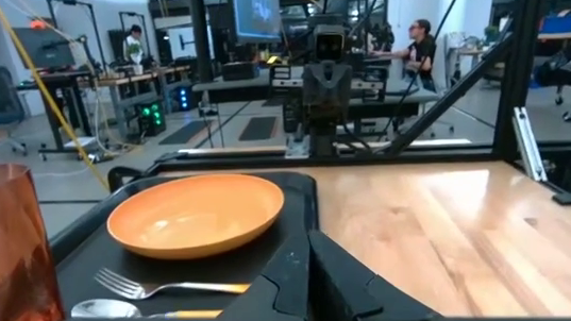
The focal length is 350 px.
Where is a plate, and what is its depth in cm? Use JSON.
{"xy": [196, 215], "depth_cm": 56.5}
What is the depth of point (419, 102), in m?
1.102
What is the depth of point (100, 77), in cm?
435.9
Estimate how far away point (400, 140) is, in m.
0.746
